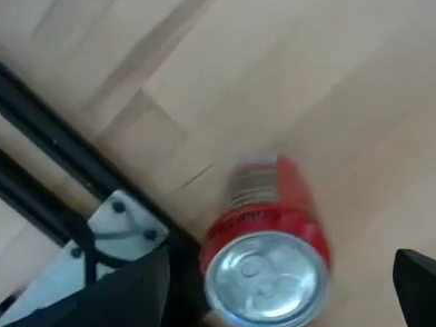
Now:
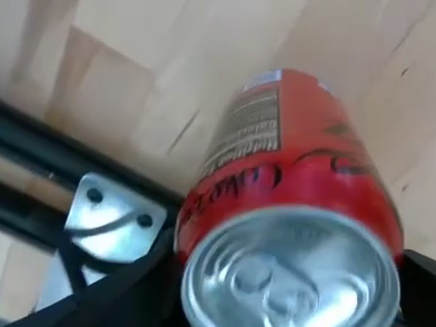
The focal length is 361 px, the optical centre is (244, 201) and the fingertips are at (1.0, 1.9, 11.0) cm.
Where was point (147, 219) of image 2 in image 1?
[152, 234]
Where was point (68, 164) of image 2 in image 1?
[104, 179]
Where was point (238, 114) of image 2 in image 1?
[250, 178]
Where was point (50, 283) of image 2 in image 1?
[53, 268]
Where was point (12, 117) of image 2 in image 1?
[72, 135]
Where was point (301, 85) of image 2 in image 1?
[288, 169]
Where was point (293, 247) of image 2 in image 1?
[275, 256]
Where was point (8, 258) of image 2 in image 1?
[14, 240]
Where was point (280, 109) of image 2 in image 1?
[277, 182]
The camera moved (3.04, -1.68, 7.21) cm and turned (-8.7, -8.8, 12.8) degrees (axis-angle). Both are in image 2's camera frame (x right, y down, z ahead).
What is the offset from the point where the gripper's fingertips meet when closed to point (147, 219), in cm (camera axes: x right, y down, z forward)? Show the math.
In image 1: (152, 234)
Lens distortion: small
Corrected for the turn = (152, 234) rotated by (8.7, 8.8, -12.8) degrees = (212, 192)
Disparity in x = 212 - 147 = 65 px
Pixels from centre = 212 - 244 = -32 px
Depth = (focal length × move right - pixels from centre × move ahead) / disparity = (361 × 3.04 - (-32) × 7.21) / 65 = (1097.44 - (-230.72)) / 65 = 1328.16 / 65 = 20.4 cm
Right of the camera = (x - centre x) × depth / focal length = (147 - 244) × 20.4 / 361 = -5.5 cm
Down from the camera = (y - centre y) × depth / focal length = (219 - 201) × 20.4 / 361 = 1.0 cm
From the fingertips = (right, down, depth) - fingertips = (-5.5, 1.0, 20.4) - (1.0, 1.9, 11.0) = (-6.5, -0.9, 9.4) cm
If I closed now, would that point be between the fingertips? no
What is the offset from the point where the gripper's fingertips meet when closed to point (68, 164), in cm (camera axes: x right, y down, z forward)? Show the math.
In image 1: (104, 179)
Lens distortion: small
Corrected for the turn = (104, 179) rotated by (8.7, 8.8, -12.8) degrees = (155, 151)
Disparity in x = 155 - 68 = 87 px
Pixels from centre = 155 - 244 = -89 px
Depth = (focal length × move right - pixels from centre × move ahead) / disparity = (361 × 3.04 - (-89) × 7.21) / 87 = (1097.44 - (-641.69)) / 87 = 1739.13 / 87 = 20.0 cm
Right of the camera = (x - centre x) × depth / focal length = (68 - 244) × 20.0 / 361 = -9.8 cm
Down from the camera = (y - centre y) × depth / focal length = (164 - 201) × 20.0 / 361 = -2.0 cm
From the fingertips = (right, down, depth) - fingertips = (-9.8, -2.0, 20.0) - (1.0, 1.9, 11.0) = (-10.8, -3.9, 9.0) cm
If I closed now, would that point be between the fingertips? no
